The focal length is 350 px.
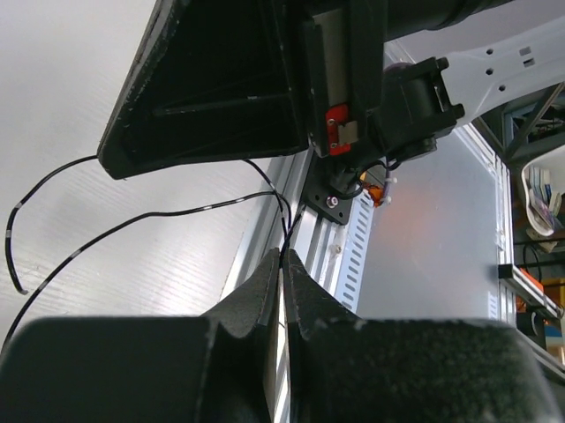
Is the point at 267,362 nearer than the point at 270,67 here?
Yes

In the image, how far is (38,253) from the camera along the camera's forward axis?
0.225 meters

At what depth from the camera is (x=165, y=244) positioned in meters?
0.280

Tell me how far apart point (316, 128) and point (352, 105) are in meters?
0.014

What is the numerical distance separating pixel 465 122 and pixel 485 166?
54.4 centimetres

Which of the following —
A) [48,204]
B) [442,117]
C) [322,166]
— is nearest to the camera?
[48,204]

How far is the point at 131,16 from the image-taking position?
304mm

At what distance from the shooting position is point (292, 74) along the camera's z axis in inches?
4.53

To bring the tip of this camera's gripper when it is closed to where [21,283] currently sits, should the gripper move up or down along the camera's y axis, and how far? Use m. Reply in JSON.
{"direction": "down", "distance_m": 0.025}

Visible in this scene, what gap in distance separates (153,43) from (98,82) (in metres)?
0.209

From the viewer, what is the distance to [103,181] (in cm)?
26.0

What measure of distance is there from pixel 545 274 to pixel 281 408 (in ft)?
10.502

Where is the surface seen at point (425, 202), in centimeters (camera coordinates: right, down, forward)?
(23.2, -2.4, 56.6)

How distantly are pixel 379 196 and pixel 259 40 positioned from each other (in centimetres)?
40.1

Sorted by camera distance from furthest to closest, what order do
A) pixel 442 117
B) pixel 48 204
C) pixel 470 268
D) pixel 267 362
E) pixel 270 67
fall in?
pixel 470 268 > pixel 442 117 > pixel 48 204 > pixel 270 67 > pixel 267 362

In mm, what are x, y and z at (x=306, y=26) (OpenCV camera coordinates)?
(6, -51, 92)

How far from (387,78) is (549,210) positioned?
9.362 ft

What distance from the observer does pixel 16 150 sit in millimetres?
229

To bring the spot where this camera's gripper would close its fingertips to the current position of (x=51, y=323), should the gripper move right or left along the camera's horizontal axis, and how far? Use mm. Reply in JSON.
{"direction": "left", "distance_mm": 21}

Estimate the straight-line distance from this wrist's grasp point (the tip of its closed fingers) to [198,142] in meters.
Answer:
0.058

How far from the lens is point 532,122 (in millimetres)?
2693

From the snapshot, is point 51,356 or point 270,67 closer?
point 51,356

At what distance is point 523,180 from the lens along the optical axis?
244.0 centimetres

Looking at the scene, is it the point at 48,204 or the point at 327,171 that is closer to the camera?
the point at 48,204

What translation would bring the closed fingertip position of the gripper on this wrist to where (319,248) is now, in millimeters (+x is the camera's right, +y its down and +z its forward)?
(40, 18, 240)

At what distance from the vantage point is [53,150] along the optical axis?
24.3 cm

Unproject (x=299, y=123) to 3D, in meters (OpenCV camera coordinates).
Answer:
(0.006, -0.035, 0.129)
